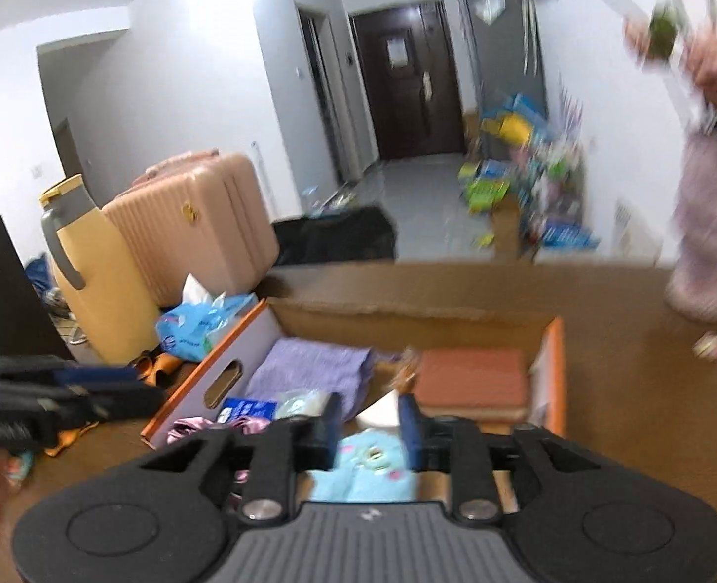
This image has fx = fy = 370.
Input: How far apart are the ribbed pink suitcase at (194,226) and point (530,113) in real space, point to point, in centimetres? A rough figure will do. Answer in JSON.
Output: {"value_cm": 224}
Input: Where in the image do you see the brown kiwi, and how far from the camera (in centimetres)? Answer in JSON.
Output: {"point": null, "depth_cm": null}
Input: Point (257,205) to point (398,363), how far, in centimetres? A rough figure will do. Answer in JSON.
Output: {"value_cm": 37}
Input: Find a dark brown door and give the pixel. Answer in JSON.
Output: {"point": [406, 83]}
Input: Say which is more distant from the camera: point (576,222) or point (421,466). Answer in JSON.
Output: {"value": "point (576,222)"}
